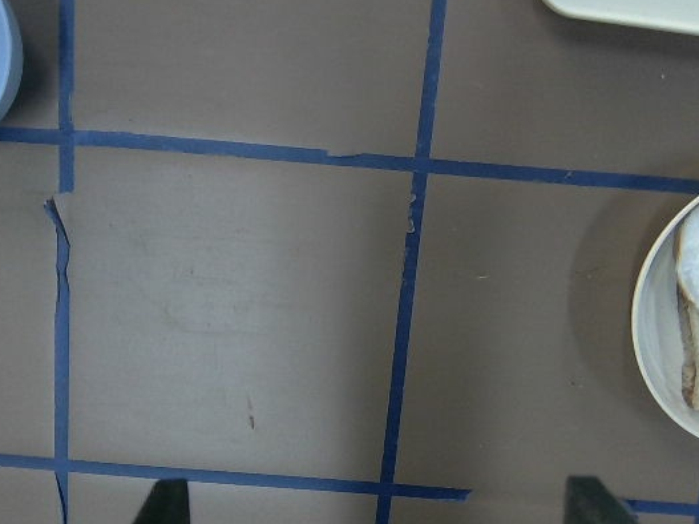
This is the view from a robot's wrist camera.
1. From the spot at pixel (363, 389), how far is the spot at pixel (51, 95)?
A: 207mm
B: 415mm
C: 588mm
D: 293mm
D
2. In the actual world, the spot at pixel (67, 301) is how far from the spot at pixel (318, 335)?
A: 51mm
B: 78mm
C: 178mm
D: 118mm
C
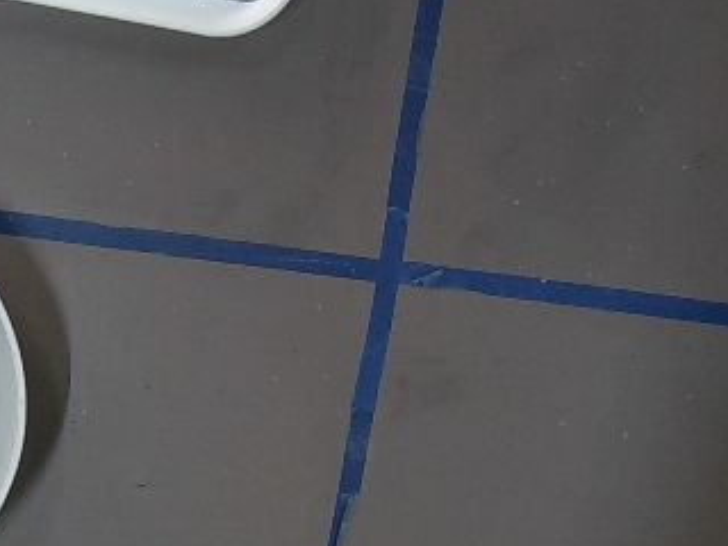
3. From the spot at pixel (155, 203), how far is the spot at pixel (667, 292)?
A: 223mm
B: 960mm
C: 1995mm
D: 462mm
A
4. In the actual world, the spot at pixel (701, 55) is how far from the spot at pixel (337, 374)?
A: 199mm
B: 41mm
C: 69mm
D: 117mm
A
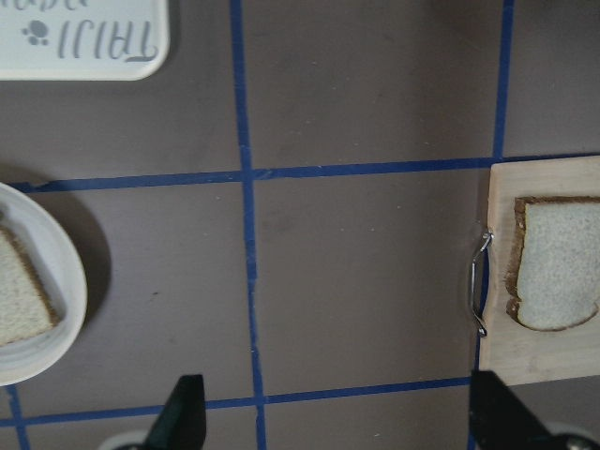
5. From the spot at pixel (247, 328), how far is the spot at pixel (27, 71)?
A: 586mm
B: 295mm
C: 149mm
D: 1163mm
B
6. In the actual world, the spot at pixel (229, 321) is how far from the spot at pixel (108, 416)?
A: 105mm
B: 164mm
B
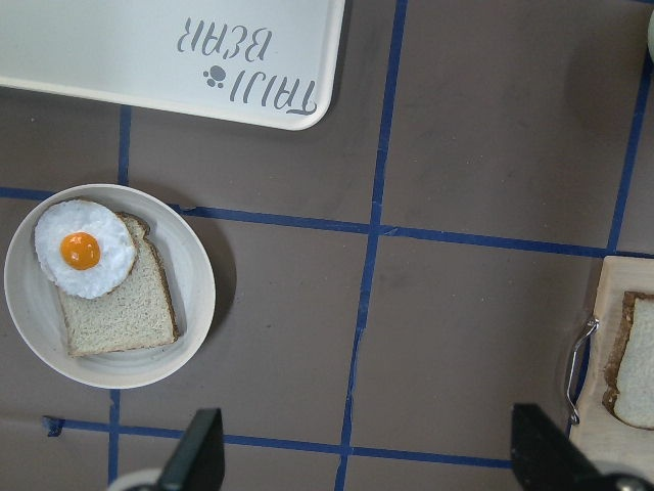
7. From the spot at pixel (143, 222), how far is the spot at pixel (357, 217)?
A: 129mm
B: 52mm
C: 82mm
D: 203mm
D
8. In the actual world, the spot at pixel (582, 69) is how far from the spot at pixel (398, 407)?
A: 820mm
B: 374mm
B
